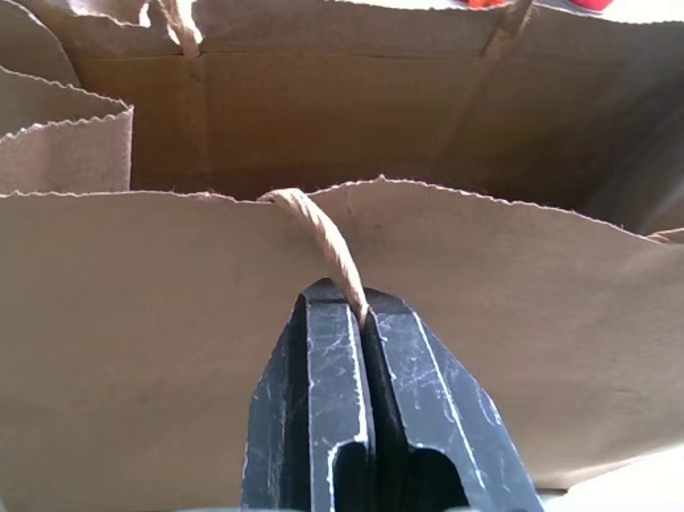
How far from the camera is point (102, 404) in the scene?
4.81 inches

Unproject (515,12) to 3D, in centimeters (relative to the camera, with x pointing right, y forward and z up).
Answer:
(5.6, 16.9, 7.9)

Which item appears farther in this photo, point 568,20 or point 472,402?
point 568,20

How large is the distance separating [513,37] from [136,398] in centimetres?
14.8

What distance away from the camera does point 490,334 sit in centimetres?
13.2

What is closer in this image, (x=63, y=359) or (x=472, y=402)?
(x=472, y=402)

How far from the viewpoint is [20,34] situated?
12.0 centimetres

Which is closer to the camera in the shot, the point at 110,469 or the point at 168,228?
the point at 168,228

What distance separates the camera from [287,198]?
8.4 centimetres

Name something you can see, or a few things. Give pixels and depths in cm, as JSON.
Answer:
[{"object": "bag", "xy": [125, 346], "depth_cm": 10.9}]

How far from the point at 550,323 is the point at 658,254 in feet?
0.093

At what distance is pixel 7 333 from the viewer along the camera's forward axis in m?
0.100

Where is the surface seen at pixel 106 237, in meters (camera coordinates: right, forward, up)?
(-0.042, 0.089, 0.003)

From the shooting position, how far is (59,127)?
0.101m

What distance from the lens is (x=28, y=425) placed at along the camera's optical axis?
12.4 centimetres

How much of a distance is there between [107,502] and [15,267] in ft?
0.342

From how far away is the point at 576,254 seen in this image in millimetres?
117

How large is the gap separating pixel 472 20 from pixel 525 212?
88 mm
